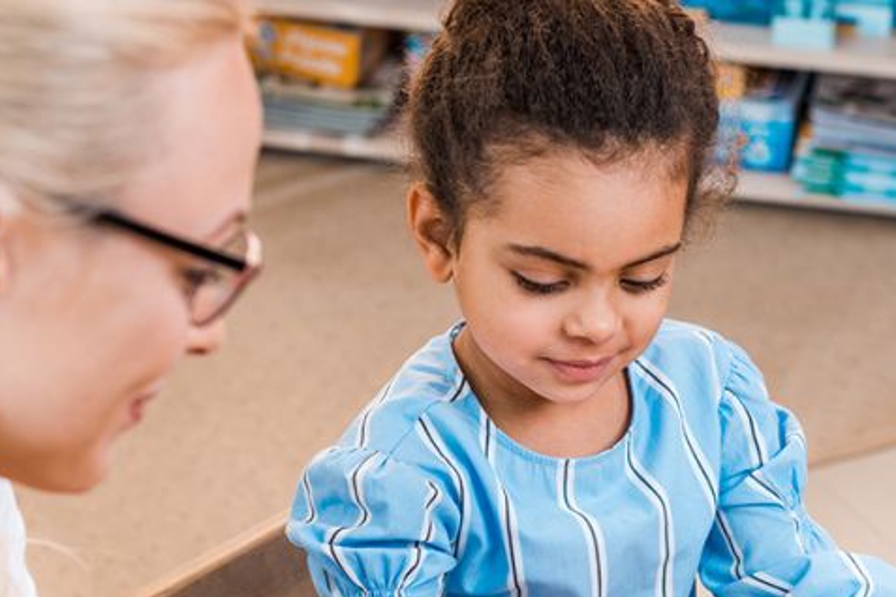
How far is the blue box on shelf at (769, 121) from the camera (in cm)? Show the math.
Opposite edges: (762, 69), (762, 173)
True size ~ 26.6 cm
Size in pixels = 173 - 69 = 104 px
Focal length ~ 1550 px
Depth = focal length * true size / size in pixels = 1550 * 26.6 / 104 = 396.4 cm
